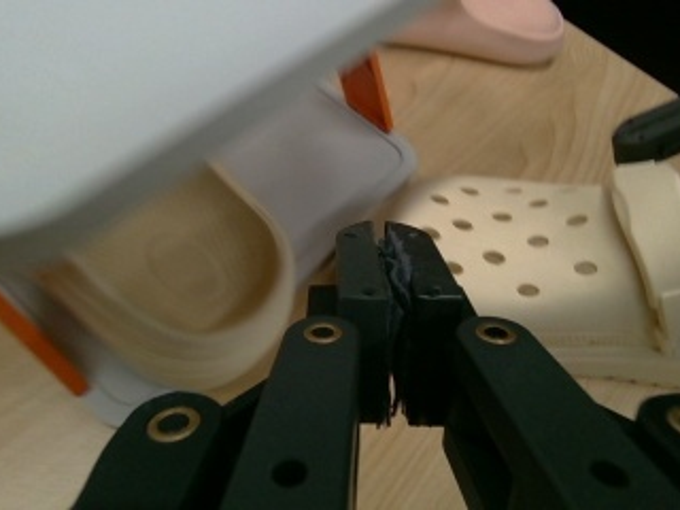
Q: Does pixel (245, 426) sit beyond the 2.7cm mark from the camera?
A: yes
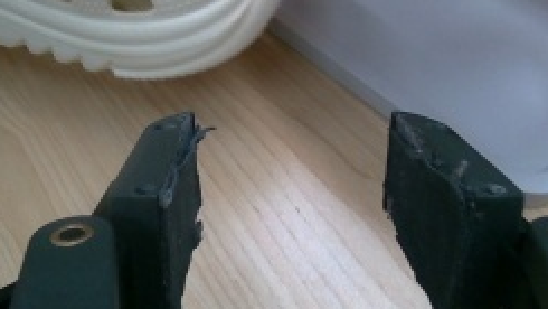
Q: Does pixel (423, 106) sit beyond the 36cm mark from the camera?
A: no
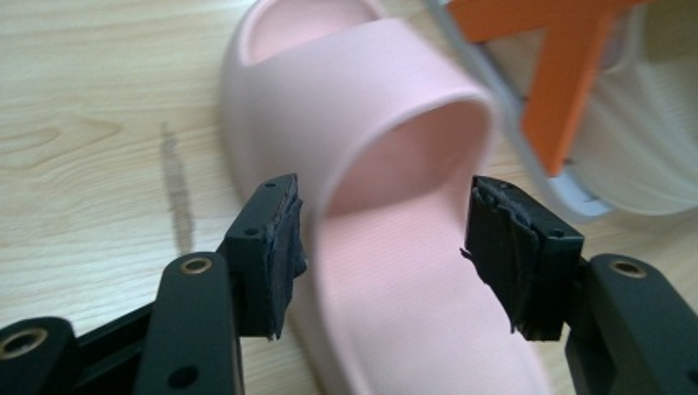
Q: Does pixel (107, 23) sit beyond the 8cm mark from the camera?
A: yes
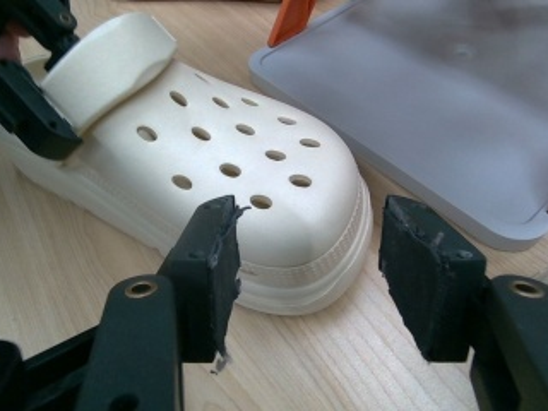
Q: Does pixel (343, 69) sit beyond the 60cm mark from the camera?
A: no
